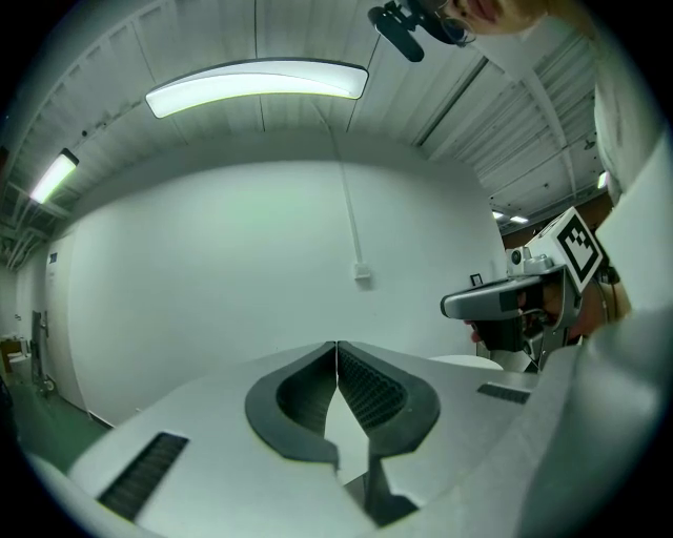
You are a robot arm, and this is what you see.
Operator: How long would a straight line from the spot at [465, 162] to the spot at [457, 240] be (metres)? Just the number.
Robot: 1.240
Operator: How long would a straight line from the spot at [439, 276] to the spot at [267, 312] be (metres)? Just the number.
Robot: 1.119
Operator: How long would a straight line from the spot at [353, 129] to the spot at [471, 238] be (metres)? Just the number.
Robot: 1.409
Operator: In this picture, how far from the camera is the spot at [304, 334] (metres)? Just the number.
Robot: 0.774
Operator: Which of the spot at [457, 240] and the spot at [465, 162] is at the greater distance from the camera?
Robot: spot at [465, 162]
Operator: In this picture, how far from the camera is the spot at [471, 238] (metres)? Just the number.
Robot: 1.178
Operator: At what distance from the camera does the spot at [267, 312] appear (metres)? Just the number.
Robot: 0.755
